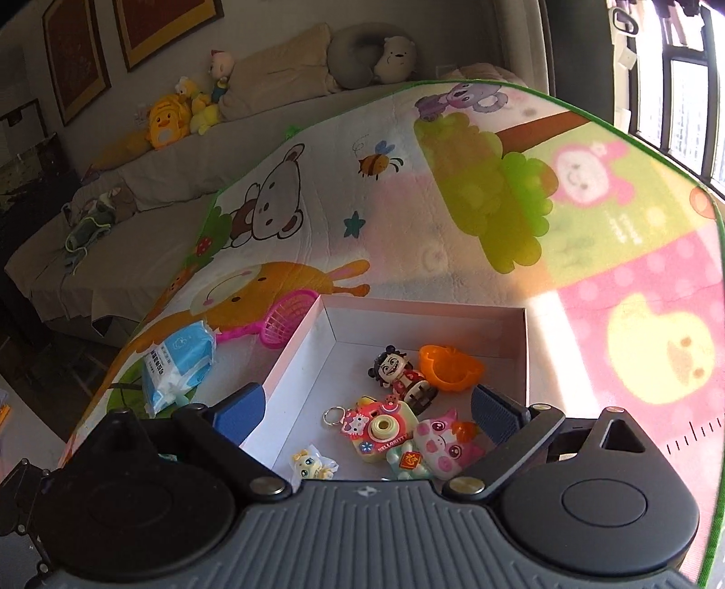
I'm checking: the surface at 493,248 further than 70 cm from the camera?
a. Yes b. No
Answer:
b. No
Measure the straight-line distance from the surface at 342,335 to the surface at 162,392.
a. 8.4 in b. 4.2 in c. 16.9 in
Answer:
a. 8.4 in
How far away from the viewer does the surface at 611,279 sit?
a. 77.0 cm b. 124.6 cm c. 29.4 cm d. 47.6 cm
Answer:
c. 29.4 cm
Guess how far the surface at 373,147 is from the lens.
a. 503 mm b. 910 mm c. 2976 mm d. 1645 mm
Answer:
a. 503 mm
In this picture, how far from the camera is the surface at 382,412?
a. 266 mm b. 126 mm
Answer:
a. 266 mm
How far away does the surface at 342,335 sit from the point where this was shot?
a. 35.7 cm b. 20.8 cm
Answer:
a. 35.7 cm
